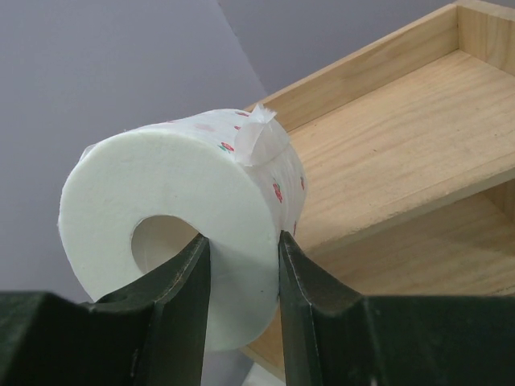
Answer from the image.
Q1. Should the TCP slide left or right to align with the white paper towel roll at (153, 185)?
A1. Left

